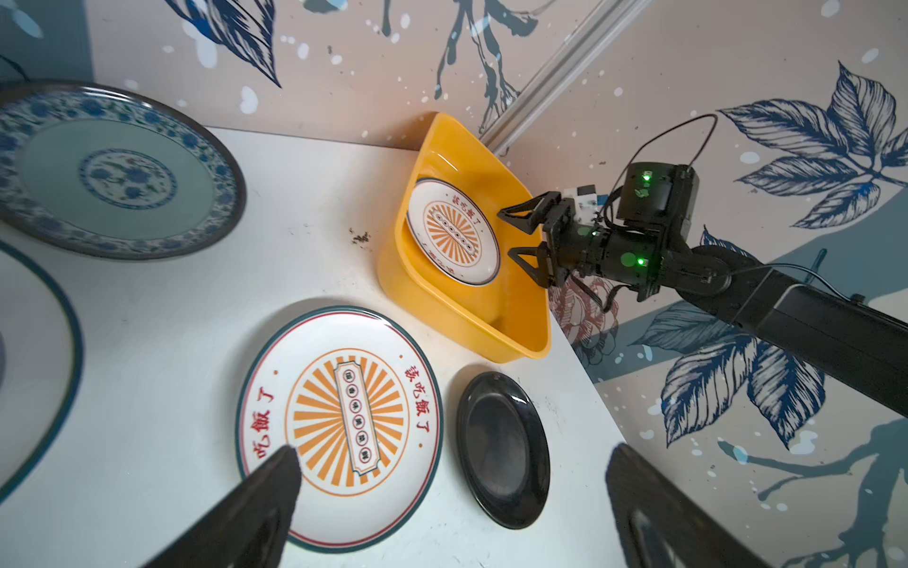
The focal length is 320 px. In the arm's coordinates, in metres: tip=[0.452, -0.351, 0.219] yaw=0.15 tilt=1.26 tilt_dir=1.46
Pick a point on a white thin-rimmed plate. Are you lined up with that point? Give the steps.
White thin-rimmed plate: at (342, 397)
Going straight down, the gripper lands at: (259, 523)
Error right in the image ≈ 0.037 m
Error up in the image ≈ 0.087 m
Image right, in the arm's axes = (cos(yaw), sin(yaw)) = (cos(0.15), sin(0.15)) = (0.989, 0.149)
Image up, in the arm's axes = (-sin(yaw), cos(yaw)) = (-0.149, 0.989)
Move = error right · image right + error up · image up = 0.037 · (0.989, 0.149) + 0.087 · (-0.149, 0.989) = (0.024, 0.092) m
Target = tip + move = (0.452, -0.351) + (0.024, 0.092) = (0.476, -0.259) m
Distance to move = √(0.024² + 0.092²) = 0.095 m
Lined up (within 0.02 m)? 0.095 ≥ 0.02, so no
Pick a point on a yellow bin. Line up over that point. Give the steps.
Yellow bin: at (502, 320)
Going straight down, the gripper lands at: (259, 523)
Error right in the image ≈ 0.252 m
Error up in the image ≈ 0.243 m
Image right, in the arm's axes = (cos(yaw), sin(yaw)) = (cos(0.15), sin(0.15)) = (0.989, 0.149)
Image up, in the arm's axes = (-sin(yaw), cos(yaw)) = (-0.149, 0.989)
Move = error right · image right + error up · image up = 0.252 · (0.989, 0.149) + 0.243 · (-0.149, 0.989) = (0.213, 0.278) m
Target = tip + move = (0.452, -0.351) + (0.213, 0.278) = (0.665, -0.073) m
Distance to move = √(0.213² + 0.278²) = 0.350 m
Lined up already (within 0.02 m)? 0.350 ≥ 0.02, so no
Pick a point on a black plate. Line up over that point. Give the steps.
Black plate: at (502, 448)
Going straight down, the gripper lands at: (259, 523)
Error right in the image ≈ 0.237 m
Error up in the image ≈ 0.077 m
Image right, in the arm's axes = (cos(yaw), sin(yaw)) = (cos(0.15), sin(0.15)) = (0.989, 0.149)
Image up, in the arm's axes = (-sin(yaw), cos(yaw)) = (-0.149, 0.989)
Move = error right · image right + error up · image up = 0.237 · (0.989, 0.149) + 0.077 · (-0.149, 0.989) = (0.223, 0.111) m
Target = tip + move = (0.452, -0.351) + (0.223, 0.111) = (0.675, -0.240) m
Distance to move = √(0.223² + 0.111²) = 0.249 m
Lined up already (within 0.02 m)? 0.249 ≥ 0.02, so no
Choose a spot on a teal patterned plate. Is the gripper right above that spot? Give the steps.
Teal patterned plate: at (121, 182)
Going straight down, the gripper lands at: (259, 523)
Error right in the image ≈ -0.171 m
Error up in the image ≈ 0.191 m
Image right, in the arm's axes = (cos(yaw), sin(yaw)) = (cos(0.15), sin(0.15)) = (0.989, 0.149)
Image up, in the arm's axes = (-sin(yaw), cos(yaw)) = (-0.149, 0.989)
Move = error right · image right + error up · image up = -0.171 · (0.989, 0.149) + 0.191 · (-0.149, 0.989) = (-0.198, 0.163) m
Target = tip + move = (0.452, -0.351) + (-0.198, 0.163) = (0.254, -0.188) m
Distance to move = √((-0.198)² + 0.163²) = 0.256 m
Lined up (within 0.02 m)? 0.256 ≥ 0.02, so no
